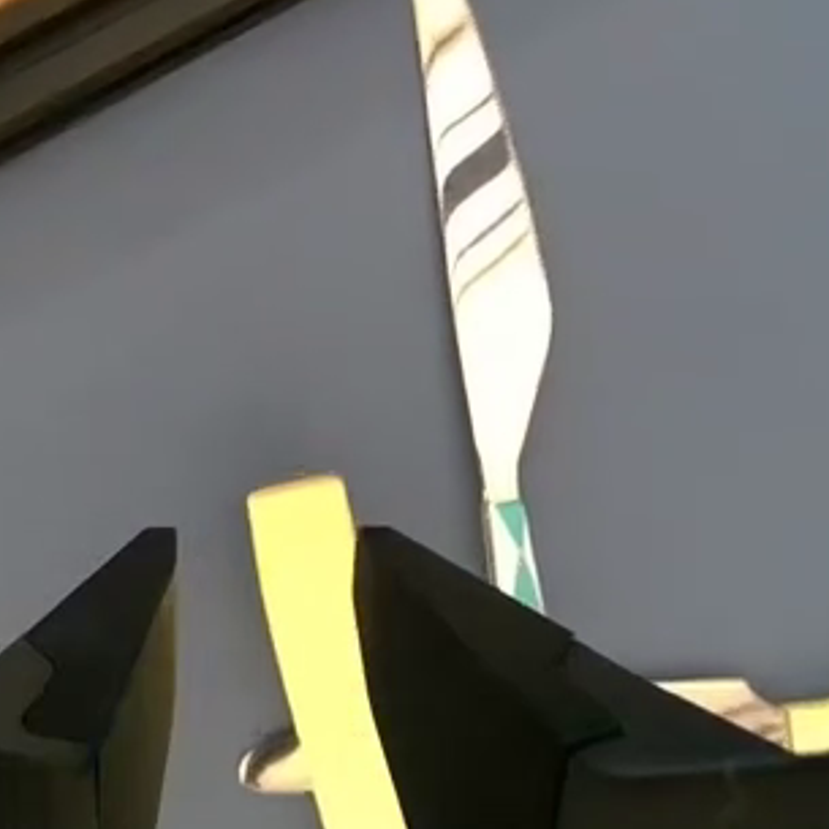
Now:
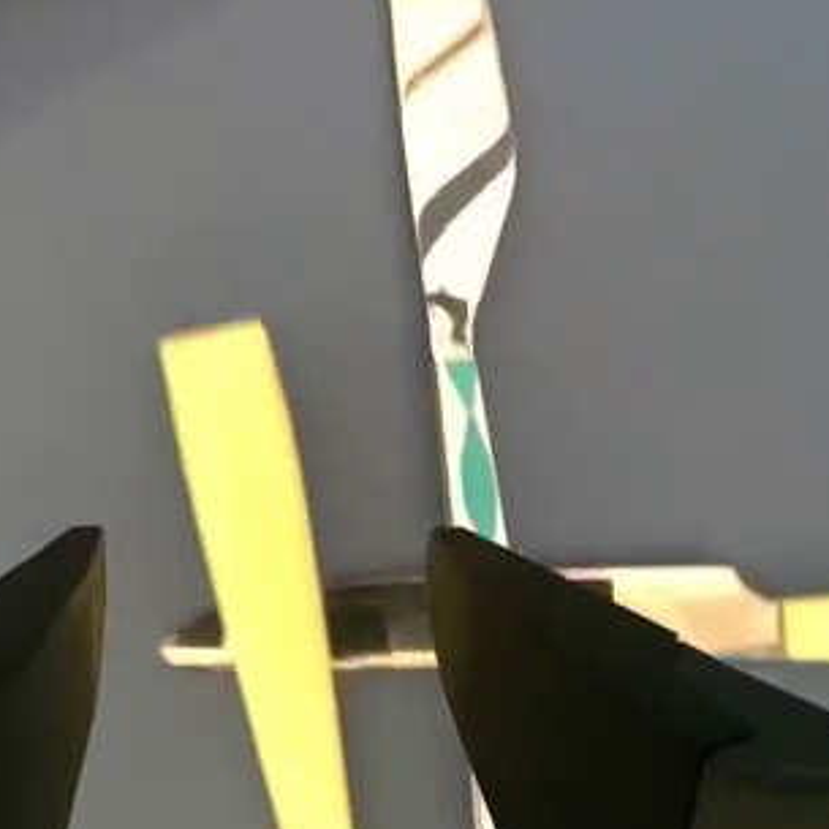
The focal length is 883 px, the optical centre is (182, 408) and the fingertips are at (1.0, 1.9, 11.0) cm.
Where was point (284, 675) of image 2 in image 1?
[349, 776]
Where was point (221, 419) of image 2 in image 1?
[303, 565]
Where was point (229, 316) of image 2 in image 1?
[308, 475]
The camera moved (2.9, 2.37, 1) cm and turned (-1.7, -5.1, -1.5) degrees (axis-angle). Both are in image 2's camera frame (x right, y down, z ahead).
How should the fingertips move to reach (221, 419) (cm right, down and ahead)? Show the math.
In image 1: (303, 565)
Lens distortion: small
With the camera's turn undone = (303, 565) rotated by (1.7, 5.1, 1.5) degrees = (380, 545)
Parallax in x = 380 - 221 = 159 px
Pixels from centre = 380 - 182 = 198 px
Depth = (focal length * move right - pixels from centre * move ahead) / parallax = (883 * 2.9 - 198 * 1) / 159 = (2560.7 - 198) / 159 = 2362.7 / 159 = 14.9 cm
Right of the camera = (x - centre x) * depth / focal length = (221 - 182) * 14.9 / 883 = 0.7 cm
Down from the camera = (y - centre y) * depth / focal length = (419 - 408) * 14.9 / 883 = 0.2 cm
From the fingertips = (right, down, depth) - fingertips = (0.7, 0.2, 14.9) - (1.0, 1.9, 11.0) = (-0.3, -1.7, 3.9) cm
If I closed now, would that point be between the fingertips? no
